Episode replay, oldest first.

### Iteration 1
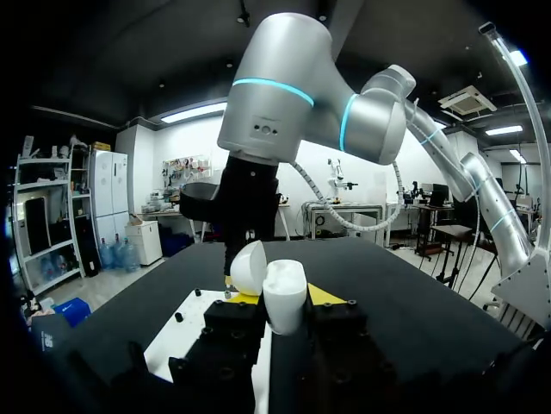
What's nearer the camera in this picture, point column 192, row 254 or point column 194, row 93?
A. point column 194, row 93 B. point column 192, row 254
B
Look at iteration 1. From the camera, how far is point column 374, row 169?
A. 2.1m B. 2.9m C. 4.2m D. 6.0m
B

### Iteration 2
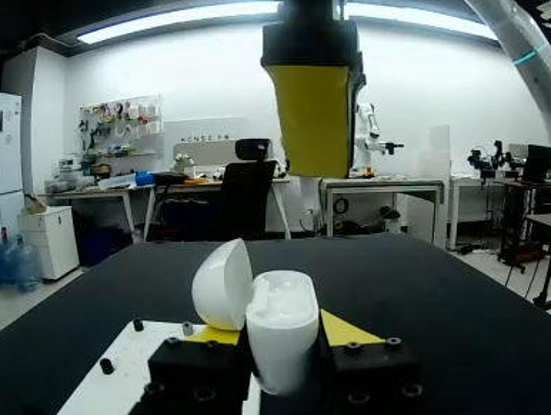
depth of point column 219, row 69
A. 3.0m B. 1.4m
A
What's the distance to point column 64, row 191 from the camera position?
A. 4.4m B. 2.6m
B
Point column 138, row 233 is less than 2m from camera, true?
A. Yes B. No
B
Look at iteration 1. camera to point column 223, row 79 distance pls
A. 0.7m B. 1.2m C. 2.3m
C
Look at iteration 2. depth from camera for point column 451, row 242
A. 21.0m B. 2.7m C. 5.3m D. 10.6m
B

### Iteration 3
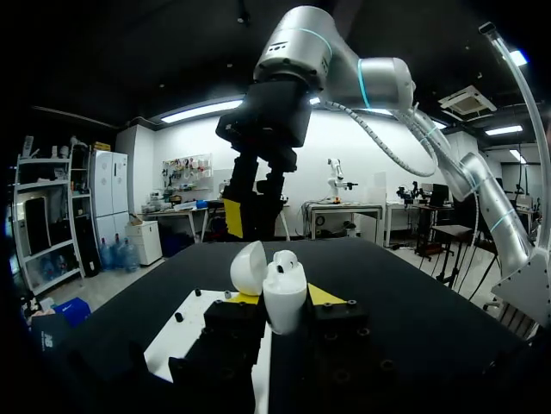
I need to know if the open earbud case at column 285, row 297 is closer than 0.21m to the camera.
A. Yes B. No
A
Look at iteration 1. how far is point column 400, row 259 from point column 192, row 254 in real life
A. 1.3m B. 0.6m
B
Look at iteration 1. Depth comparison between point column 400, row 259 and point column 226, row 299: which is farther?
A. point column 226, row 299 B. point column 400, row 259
B
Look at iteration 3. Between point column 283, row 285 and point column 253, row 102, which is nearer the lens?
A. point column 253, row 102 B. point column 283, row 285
B
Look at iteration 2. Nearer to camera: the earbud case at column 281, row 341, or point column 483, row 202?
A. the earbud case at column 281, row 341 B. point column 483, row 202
A
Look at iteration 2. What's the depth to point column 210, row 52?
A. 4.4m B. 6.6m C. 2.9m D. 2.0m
C
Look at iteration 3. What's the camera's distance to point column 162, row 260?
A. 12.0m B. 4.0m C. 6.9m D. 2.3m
D
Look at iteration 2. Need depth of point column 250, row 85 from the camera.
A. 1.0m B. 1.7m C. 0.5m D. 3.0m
D
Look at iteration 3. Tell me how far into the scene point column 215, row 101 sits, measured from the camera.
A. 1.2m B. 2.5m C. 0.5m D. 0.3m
B
